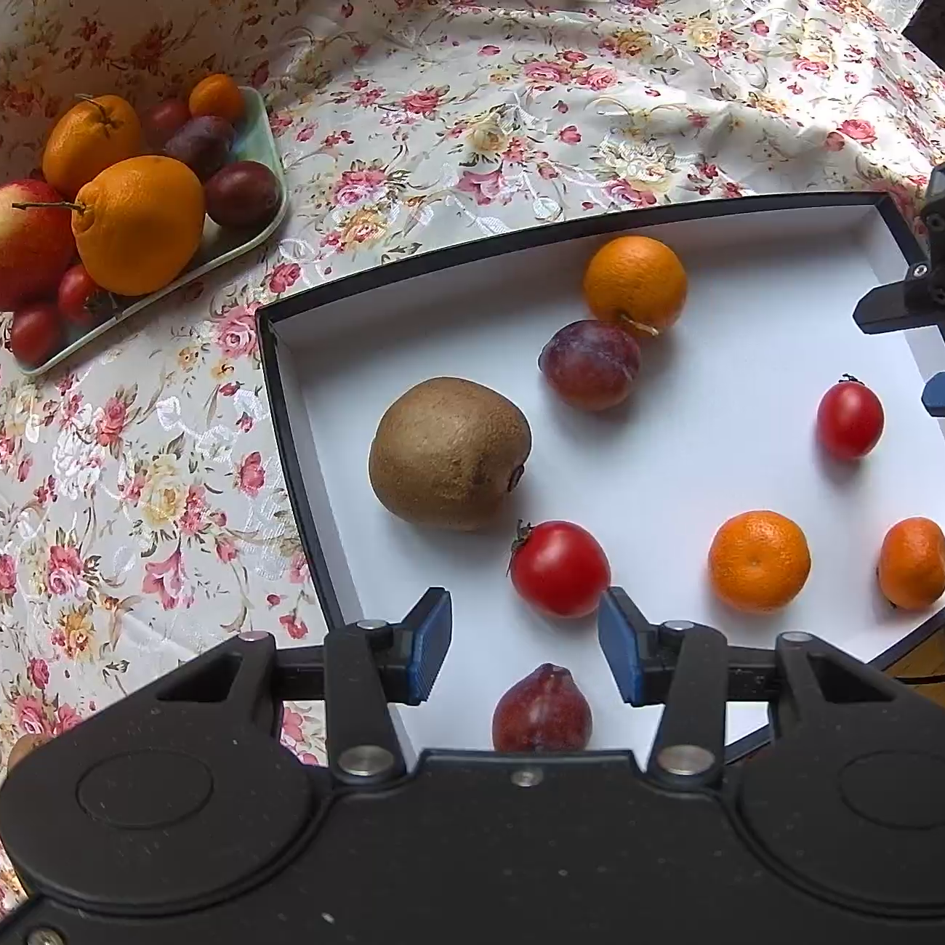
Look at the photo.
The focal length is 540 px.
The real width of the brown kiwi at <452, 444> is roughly 5 cm.
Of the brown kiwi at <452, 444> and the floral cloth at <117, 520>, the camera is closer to the brown kiwi.
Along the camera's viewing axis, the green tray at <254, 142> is 24 cm out.
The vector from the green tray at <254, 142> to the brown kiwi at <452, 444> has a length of 23 cm.
